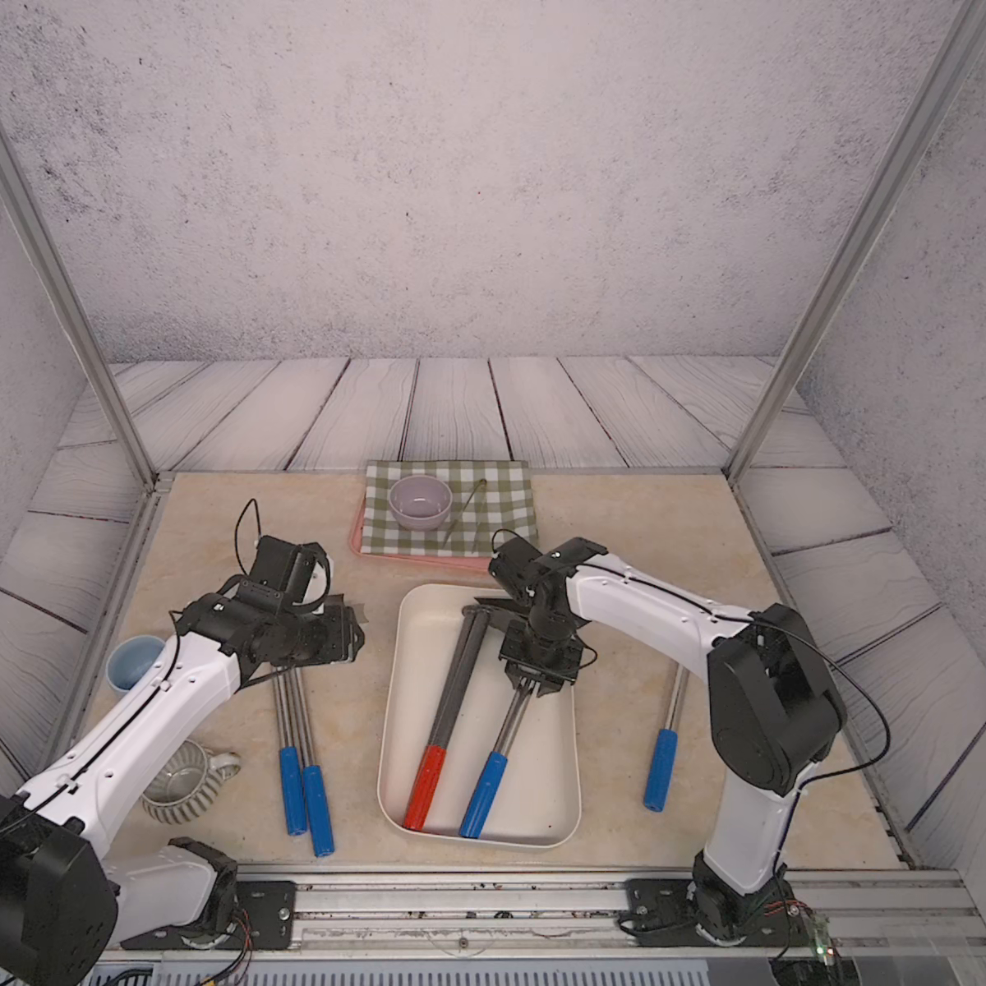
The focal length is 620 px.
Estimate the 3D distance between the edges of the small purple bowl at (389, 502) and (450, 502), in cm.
11.1
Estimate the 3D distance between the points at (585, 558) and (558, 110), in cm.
58.4
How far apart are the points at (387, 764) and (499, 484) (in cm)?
57.5
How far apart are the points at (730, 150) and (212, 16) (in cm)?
68.0
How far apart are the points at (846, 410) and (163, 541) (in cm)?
116.6
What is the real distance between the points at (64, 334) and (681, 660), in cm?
100.2
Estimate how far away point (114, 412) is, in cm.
112.5
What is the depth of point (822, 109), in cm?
80.0
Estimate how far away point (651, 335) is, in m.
1.049
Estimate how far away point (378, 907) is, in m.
0.758
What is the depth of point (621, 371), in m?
1.108
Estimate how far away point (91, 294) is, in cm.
98.7
